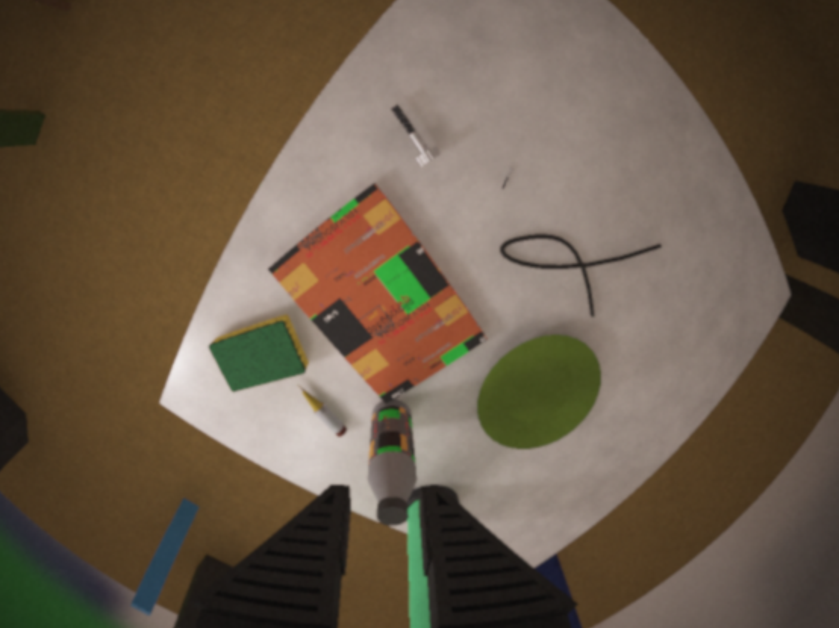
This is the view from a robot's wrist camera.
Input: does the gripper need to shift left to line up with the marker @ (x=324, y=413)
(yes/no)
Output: Yes.
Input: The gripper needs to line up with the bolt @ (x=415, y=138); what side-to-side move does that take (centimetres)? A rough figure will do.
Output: Right 3 cm.
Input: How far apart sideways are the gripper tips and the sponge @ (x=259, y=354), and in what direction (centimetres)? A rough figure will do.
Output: Left 14 cm.
